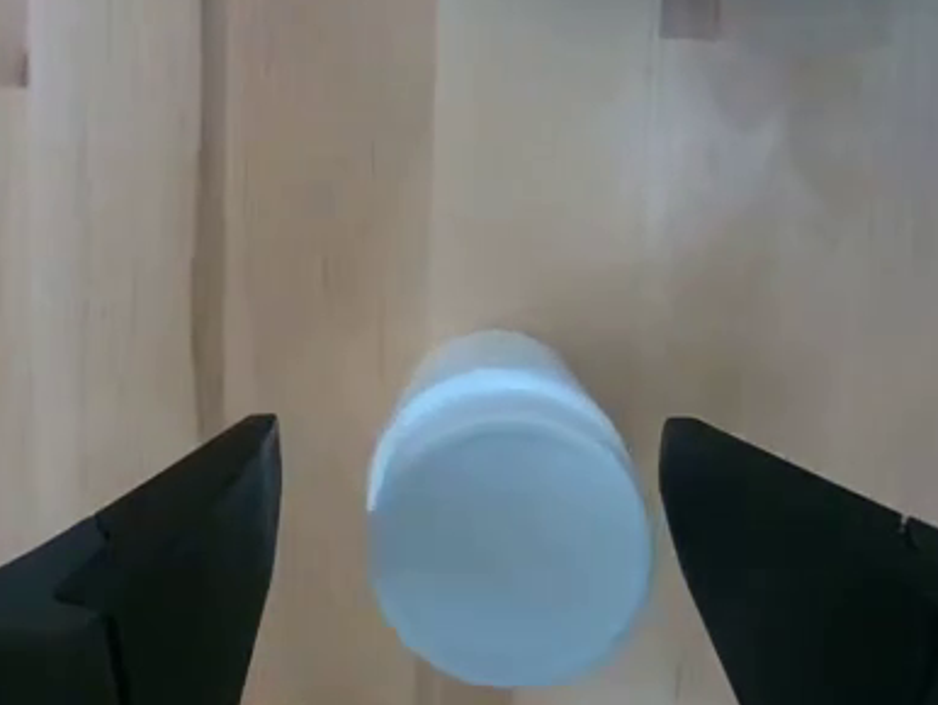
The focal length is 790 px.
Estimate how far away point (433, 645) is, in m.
0.098
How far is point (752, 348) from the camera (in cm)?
16.0
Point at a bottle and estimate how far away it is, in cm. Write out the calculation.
Pixel: (511, 511)
Edge pixels: (365, 509), (645, 509)
Size in the image = 645 - 365 = 280 px
Real size ~ 3.4 cm
Distance from the camera = focal length * real size / size in the image = 790 * 3.4 / 280 = 9.6 cm
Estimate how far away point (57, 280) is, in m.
0.173
